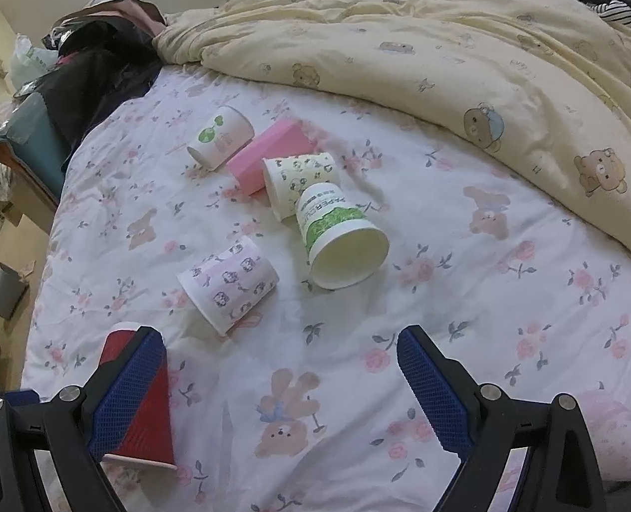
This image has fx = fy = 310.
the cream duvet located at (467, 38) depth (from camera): 36.0 centimetres
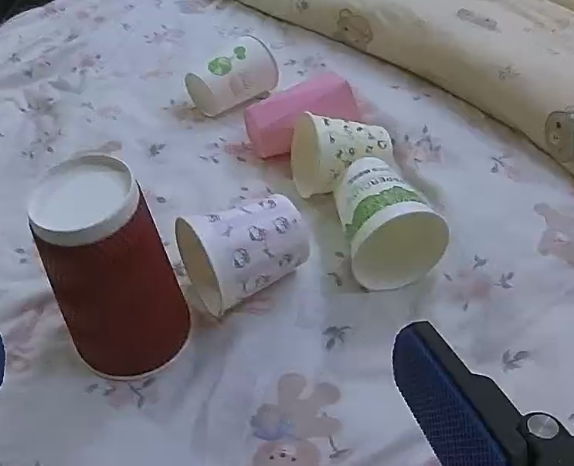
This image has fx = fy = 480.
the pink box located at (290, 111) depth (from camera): 40.7 centimetres
